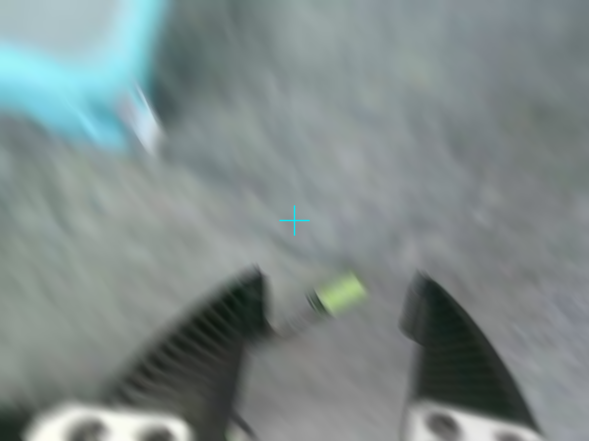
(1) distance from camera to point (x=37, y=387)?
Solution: about 268 mm
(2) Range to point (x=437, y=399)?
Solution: about 83 mm
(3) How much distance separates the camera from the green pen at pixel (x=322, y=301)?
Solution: about 259 mm
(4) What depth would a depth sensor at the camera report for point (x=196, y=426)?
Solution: about 76 mm
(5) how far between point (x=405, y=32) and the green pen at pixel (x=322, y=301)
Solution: about 162 mm
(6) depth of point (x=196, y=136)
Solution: about 233 mm
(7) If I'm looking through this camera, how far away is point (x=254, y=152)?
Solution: about 236 mm
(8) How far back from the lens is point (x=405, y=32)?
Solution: about 226 mm
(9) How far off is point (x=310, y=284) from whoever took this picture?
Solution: about 256 mm
